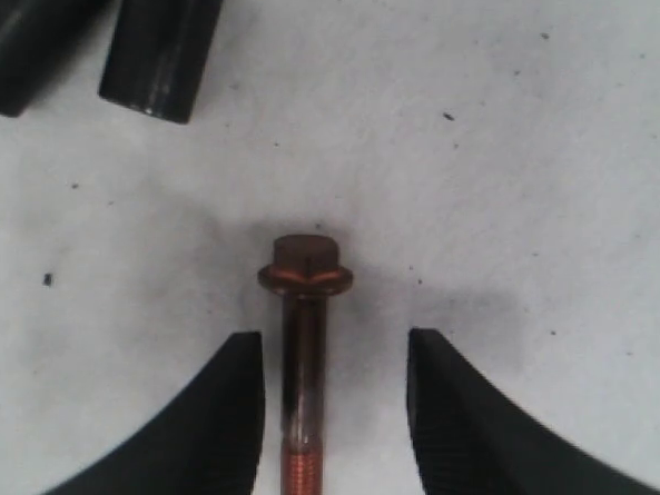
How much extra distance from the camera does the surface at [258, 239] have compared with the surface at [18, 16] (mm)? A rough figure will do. 30 mm
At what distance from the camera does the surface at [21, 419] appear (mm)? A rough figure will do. 134 mm
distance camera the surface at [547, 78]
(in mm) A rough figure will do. 126 mm
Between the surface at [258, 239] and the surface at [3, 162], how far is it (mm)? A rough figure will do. 58 mm
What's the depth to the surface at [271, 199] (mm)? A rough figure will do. 127 mm
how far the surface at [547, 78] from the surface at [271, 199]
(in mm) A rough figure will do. 70 mm
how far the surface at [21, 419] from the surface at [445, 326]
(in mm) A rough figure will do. 105 mm
